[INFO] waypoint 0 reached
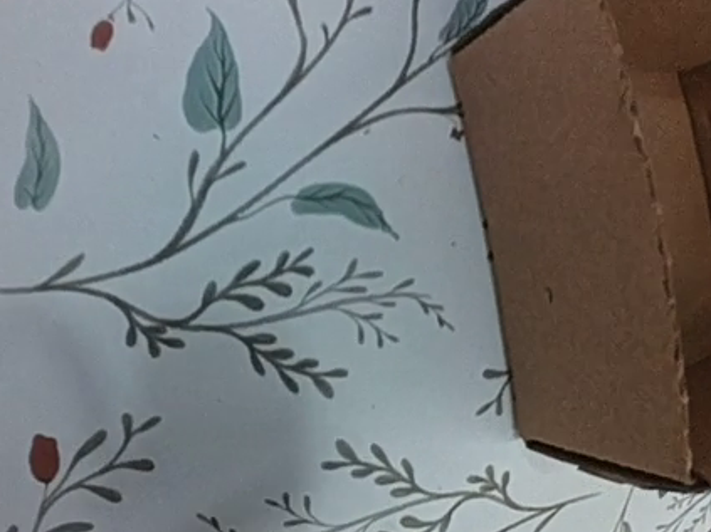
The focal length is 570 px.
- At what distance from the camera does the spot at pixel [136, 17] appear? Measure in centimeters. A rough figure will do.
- I'd estimate 12 centimeters.
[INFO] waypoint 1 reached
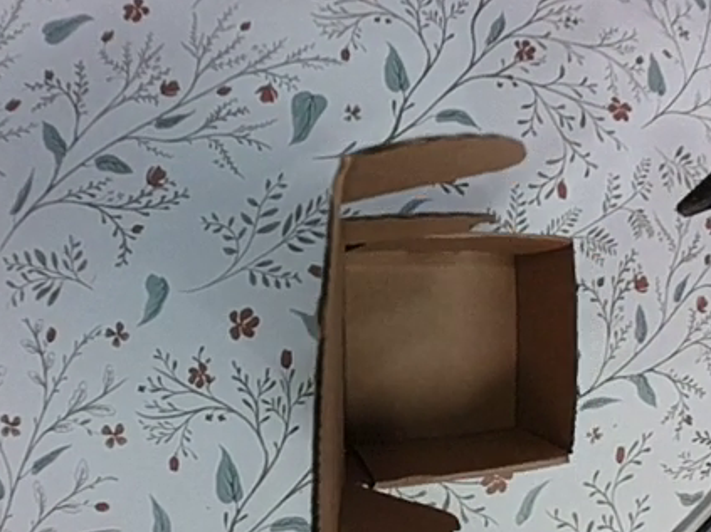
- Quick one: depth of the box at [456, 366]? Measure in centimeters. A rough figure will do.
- Its depth is about 30 centimeters.
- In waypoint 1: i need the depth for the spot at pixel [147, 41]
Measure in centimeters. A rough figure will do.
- Depth: 31 centimeters.
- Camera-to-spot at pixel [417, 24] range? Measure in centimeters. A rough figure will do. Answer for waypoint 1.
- It's 33 centimeters away.
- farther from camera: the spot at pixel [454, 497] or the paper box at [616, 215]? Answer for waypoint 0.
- The spot at pixel [454, 497] lies farther out.
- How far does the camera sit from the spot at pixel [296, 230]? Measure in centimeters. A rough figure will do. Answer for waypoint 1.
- Depth: 31 centimeters.
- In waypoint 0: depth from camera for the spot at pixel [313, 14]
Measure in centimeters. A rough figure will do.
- About 14 centimeters.
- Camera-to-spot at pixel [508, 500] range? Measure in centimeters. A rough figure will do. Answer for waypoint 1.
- I'd estimate 31 centimeters.
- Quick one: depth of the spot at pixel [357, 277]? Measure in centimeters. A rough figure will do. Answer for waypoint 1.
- About 29 centimeters.
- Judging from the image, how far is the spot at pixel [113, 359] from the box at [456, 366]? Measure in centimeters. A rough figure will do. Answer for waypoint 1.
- Around 18 centimeters.
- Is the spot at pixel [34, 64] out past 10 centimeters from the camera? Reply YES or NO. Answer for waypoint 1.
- YES
